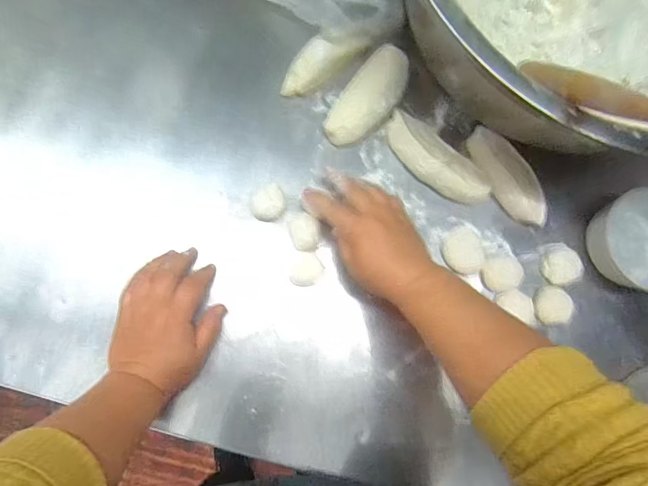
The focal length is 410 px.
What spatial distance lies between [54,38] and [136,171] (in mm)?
169

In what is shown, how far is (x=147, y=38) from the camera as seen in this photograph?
465 mm

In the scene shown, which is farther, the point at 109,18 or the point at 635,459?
the point at 109,18

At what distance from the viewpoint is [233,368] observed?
16.62 inches

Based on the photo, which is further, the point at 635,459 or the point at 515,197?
the point at 515,197

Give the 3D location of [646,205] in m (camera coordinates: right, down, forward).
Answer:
(0.390, -0.045, 0.496)

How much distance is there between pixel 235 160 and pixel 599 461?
0.408 meters

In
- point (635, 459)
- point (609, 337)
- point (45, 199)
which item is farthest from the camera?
point (609, 337)

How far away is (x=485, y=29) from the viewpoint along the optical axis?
43.6 centimetres

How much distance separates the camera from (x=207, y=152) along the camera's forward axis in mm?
462

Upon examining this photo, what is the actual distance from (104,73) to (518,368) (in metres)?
0.500

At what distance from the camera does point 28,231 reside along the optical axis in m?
0.424

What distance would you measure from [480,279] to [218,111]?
358 millimetres

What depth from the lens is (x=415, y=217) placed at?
479mm

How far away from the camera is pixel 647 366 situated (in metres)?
0.464

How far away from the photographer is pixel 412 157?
466 mm

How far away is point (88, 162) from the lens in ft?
1.441

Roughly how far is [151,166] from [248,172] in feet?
0.346

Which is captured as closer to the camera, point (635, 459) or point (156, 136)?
point (635, 459)

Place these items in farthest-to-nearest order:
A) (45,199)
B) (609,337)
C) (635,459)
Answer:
(609,337)
(45,199)
(635,459)

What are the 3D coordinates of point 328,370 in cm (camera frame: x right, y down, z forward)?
(0.5, 13.7, 43.9)

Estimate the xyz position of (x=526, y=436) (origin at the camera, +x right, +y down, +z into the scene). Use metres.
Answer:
(0.136, 0.130, 0.275)

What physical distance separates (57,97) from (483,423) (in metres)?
0.517
